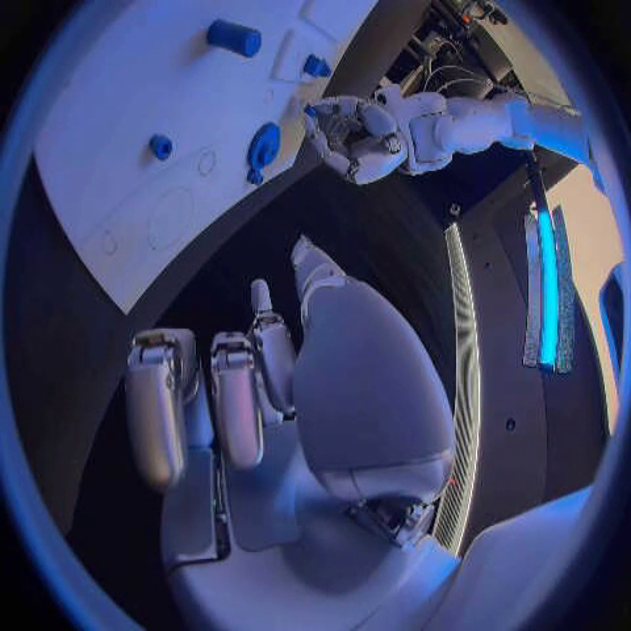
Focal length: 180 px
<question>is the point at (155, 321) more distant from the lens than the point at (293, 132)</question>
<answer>nope</answer>
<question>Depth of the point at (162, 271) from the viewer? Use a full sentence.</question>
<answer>The point at (162, 271) is at a depth of 0.186 m.</answer>
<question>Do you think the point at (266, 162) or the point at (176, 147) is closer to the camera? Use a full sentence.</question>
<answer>Looking at the point at (266, 162) and the point at (176, 147), what sits nearer the lens is the point at (176, 147).</answer>
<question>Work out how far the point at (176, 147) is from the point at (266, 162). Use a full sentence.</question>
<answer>Between the point at (176, 147) and the point at (266, 162), the distance is 0.143 m.</answer>
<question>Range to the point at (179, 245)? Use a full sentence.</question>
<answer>Relative to the camera, the point at (179, 245) sits at a depth of 0.183 m.</answer>
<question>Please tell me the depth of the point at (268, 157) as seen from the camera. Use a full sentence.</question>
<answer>The distance between the lens and the point at (268, 157) is 0.215 m.</answer>
